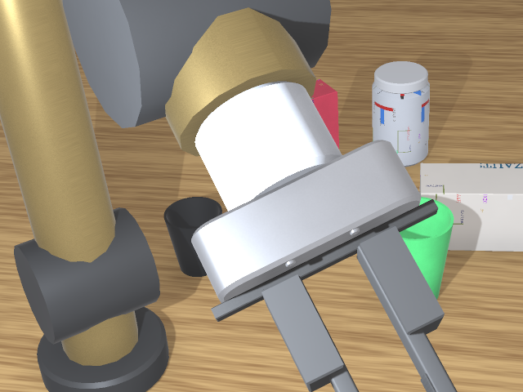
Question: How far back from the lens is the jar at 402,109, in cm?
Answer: It's 124.0 centimeters away.

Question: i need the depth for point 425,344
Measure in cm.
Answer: Estimated at 44.0 centimeters.

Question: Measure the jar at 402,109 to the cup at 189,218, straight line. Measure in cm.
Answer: About 31.9 centimeters, straight-line.

